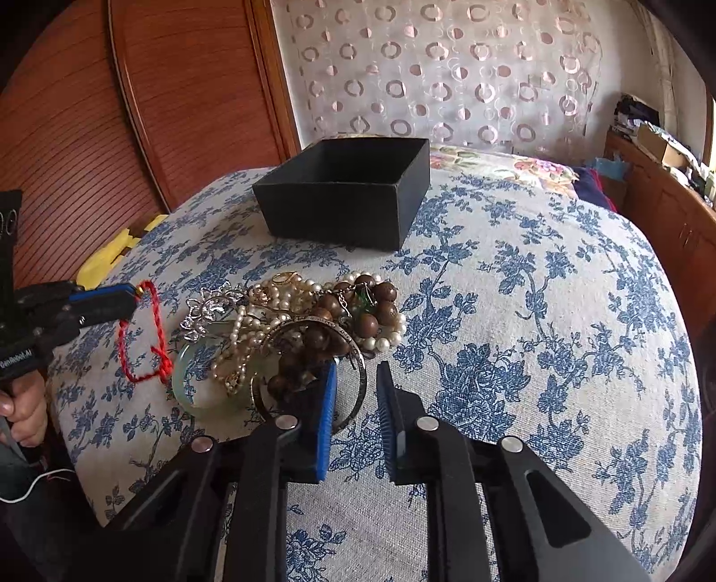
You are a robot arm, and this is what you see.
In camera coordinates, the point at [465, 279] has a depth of 18 centimetres.
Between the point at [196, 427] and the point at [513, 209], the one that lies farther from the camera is the point at [513, 209].
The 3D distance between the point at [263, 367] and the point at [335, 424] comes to 6 centimetres.
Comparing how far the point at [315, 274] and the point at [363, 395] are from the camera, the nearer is the point at [363, 395].
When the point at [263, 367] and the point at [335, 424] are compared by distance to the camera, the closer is the point at [335, 424].
